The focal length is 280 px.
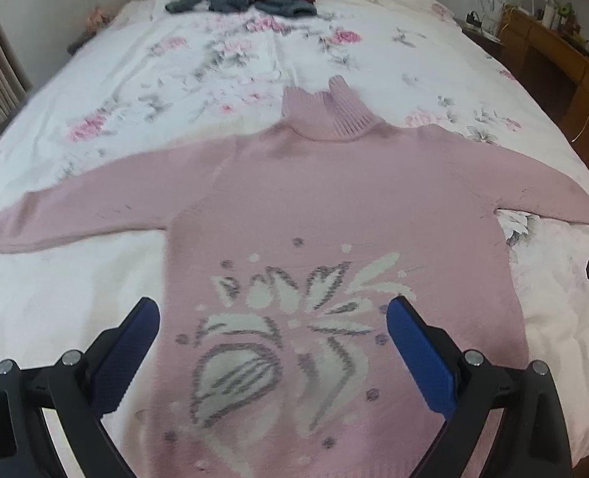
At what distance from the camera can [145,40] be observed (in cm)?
63.4

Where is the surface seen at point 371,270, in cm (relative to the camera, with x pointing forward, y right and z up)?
(29.5, 8.4, -3.4)

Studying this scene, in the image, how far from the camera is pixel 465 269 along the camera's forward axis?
28.7 centimetres

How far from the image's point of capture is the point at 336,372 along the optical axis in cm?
23.6

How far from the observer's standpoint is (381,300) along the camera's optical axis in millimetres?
274

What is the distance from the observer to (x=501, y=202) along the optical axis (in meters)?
0.333

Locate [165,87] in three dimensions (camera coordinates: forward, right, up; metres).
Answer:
(0.499, -0.280, 0.335)

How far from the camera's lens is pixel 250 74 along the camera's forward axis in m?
0.524

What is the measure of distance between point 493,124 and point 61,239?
0.800m

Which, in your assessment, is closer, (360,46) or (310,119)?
(310,119)

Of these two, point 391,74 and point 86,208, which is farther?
point 391,74

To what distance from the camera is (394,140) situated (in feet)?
1.358

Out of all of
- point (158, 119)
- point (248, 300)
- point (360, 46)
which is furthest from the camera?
point (360, 46)

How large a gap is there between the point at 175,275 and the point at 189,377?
0.374 feet

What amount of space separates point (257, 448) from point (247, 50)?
30.80 inches

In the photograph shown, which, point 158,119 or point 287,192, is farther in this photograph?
point 158,119

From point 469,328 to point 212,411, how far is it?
275 millimetres

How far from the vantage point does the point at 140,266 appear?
286 mm

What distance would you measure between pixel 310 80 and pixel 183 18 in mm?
694

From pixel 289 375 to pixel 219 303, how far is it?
0.100 meters

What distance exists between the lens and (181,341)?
9.52 inches

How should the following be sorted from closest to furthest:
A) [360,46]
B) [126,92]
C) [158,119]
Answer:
[158,119] < [126,92] < [360,46]

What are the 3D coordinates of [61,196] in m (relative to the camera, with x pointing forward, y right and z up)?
(0.326, -0.372, 0.064)
